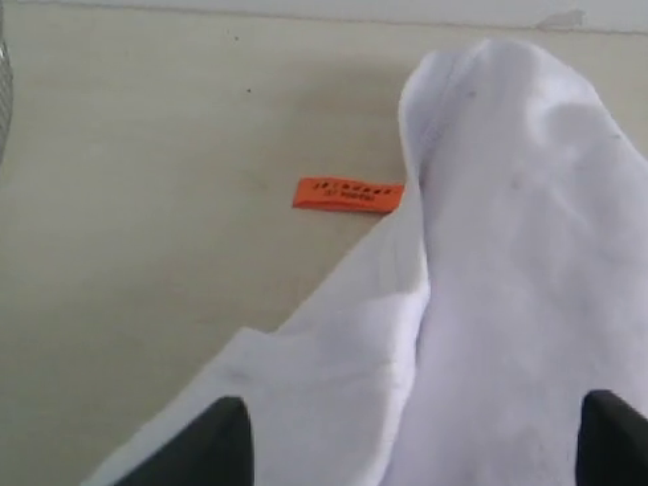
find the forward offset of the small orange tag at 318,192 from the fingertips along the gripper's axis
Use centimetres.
17.3 cm.
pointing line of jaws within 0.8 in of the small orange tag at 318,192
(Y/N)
N.
